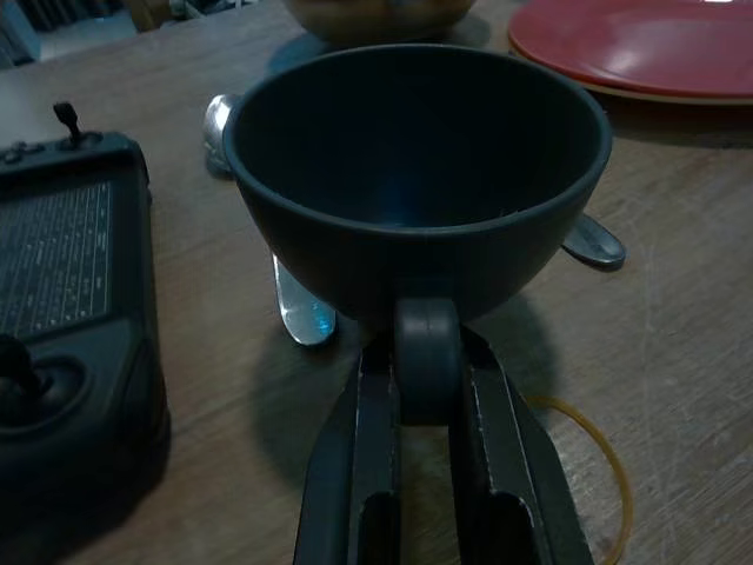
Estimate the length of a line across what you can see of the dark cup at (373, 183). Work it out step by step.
Physical size ≈ 7.1 cm
Opposite edges: (240, 188), (598, 177)
Size in pixels = √((598 - 240)² + (188 - 177)²) = 358 px
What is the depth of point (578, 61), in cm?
28.1
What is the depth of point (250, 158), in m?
0.12
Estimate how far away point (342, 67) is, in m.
0.15
